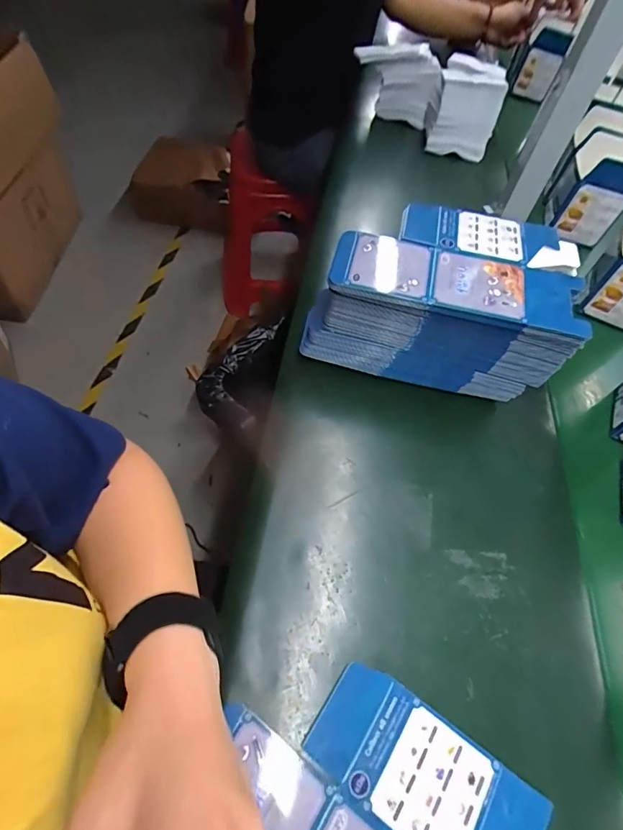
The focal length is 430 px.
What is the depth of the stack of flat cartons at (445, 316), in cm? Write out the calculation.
Endpoints: (326, 278), (592, 331)
Actual size ≈ 30.0 cm
Size in pixels = √((592 - 326)² + (331 - 278)²) = 271 px
Depth = focal length · actual size / size in pixels = 430 · 30.0 / 271 = 47.6 cm
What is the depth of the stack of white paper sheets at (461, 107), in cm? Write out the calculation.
Endpoints: (475, 57), (442, 156)
Actual size ≈ 18.5 cm
Size in pixels = √((475 - 442)² + (156 - 57)²) = 104 px
Depth = focal length · actual size / size in pixels = 430 · 18.5 / 104 = 76.5 cm
